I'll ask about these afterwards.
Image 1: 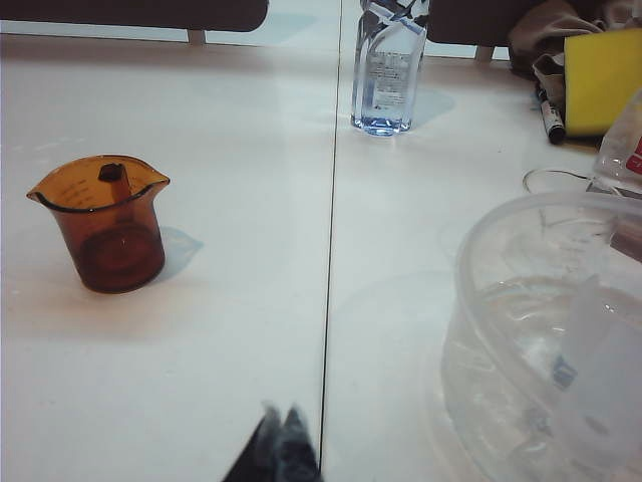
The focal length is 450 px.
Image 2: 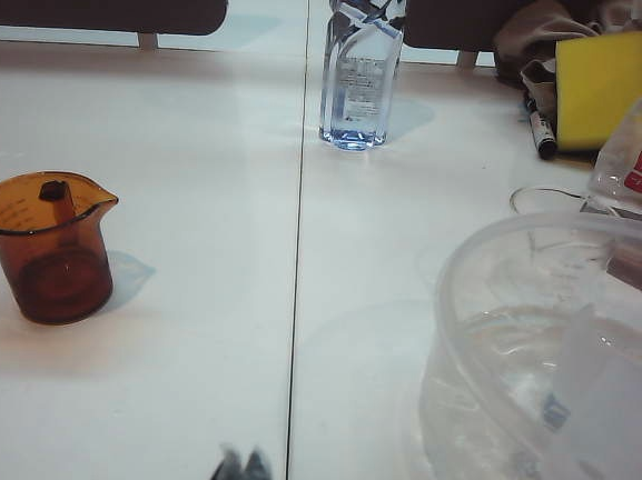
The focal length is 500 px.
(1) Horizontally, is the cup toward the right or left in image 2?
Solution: Left.
